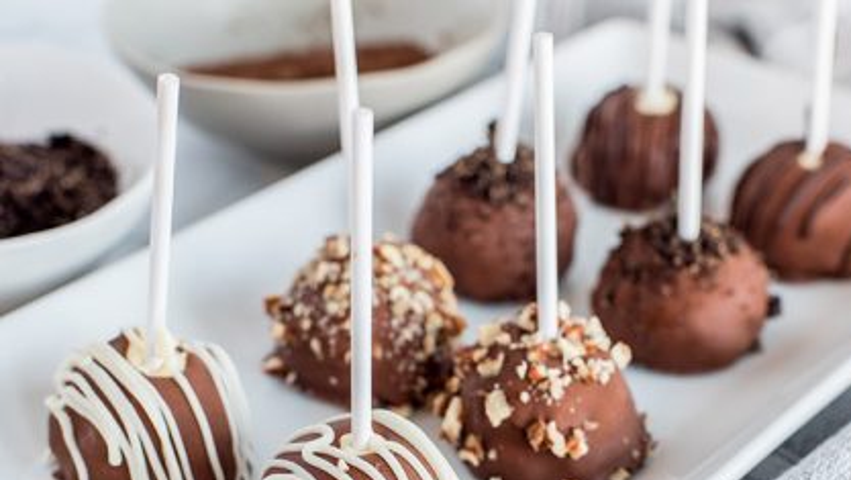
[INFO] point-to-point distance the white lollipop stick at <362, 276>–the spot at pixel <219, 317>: 11.6cm
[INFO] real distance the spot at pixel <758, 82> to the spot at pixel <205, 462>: 23.3cm
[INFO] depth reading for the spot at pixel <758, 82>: 67.1cm
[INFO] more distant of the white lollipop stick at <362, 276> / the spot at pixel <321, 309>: the spot at pixel <321, 309>
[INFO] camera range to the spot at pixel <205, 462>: 50.2cm
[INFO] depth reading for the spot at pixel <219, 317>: 57.4cm
